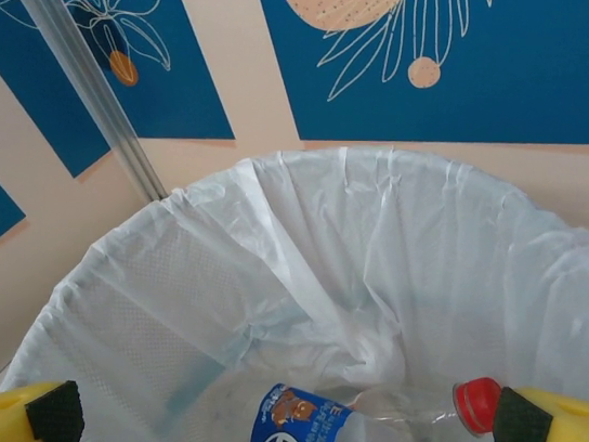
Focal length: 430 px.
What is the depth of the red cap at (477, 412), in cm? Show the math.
Actual size ≈ 3.2 cm
Edge pixels: (477, 378), (477, 436)
Size in pixels = 436 - 378 = 58 px
Distance from the camera = focal length · actual size / size in pixels = 430 · 3.2 / 58 = 23.7 cm
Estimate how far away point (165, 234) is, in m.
0.284
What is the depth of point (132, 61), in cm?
69.2
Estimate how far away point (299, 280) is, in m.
0.309
